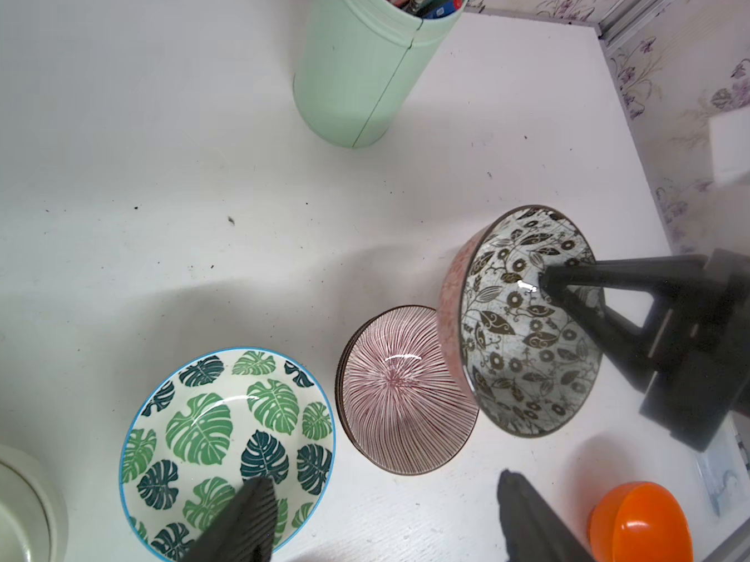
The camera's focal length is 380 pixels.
(1) In the direction the fingers point, how far is the leaf bowl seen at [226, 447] ahead of the jaws in centimetres? No need to be exact. Return JSON.
Solution: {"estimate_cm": 13}
(2) Does the leaf bowl lie left or right of the jaws? Return JSON.
Solution: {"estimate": "left"}
